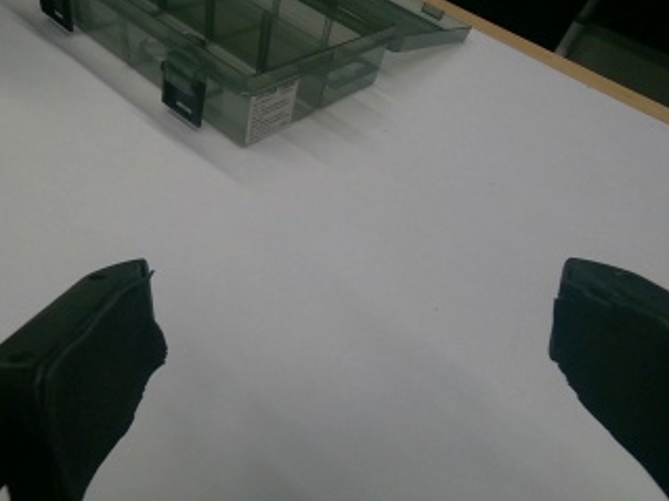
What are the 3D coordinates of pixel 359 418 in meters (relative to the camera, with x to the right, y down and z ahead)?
(0.008, 0.058, 0.157)

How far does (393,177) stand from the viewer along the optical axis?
251mm

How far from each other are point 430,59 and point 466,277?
0.220m

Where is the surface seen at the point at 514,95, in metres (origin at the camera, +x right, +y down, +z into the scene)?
(0.136, -0.118, 0.351)

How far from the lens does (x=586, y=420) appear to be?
7.06 inches

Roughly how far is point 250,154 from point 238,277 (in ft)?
0.264

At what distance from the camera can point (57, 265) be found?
167mm

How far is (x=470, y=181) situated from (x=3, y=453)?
0.249 m

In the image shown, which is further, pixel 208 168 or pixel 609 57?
pixel 609 57

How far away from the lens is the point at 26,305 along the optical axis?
153mm

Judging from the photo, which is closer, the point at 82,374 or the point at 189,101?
the point at 82,374

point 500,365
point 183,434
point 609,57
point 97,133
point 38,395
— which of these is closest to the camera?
point 38,395

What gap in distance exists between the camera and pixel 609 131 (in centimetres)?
34.9

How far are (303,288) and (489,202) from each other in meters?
0.127

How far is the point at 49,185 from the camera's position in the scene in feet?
0.625

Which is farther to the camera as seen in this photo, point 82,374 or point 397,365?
point 397,365

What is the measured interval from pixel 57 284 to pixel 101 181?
5.7 cm

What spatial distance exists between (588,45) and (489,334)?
5.309 feet

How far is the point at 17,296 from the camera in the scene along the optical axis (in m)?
0.155

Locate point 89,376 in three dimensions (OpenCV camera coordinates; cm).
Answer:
(-3.7, 1.9, 6.6)

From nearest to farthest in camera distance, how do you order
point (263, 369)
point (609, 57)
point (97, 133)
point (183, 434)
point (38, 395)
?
1. point (38, 395)
2. point (183, 434)
3. point (263, 369)
4. point (97, 133)
5. point (609, 57)

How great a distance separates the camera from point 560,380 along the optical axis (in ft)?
0.620

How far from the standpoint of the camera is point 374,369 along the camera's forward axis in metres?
0.171
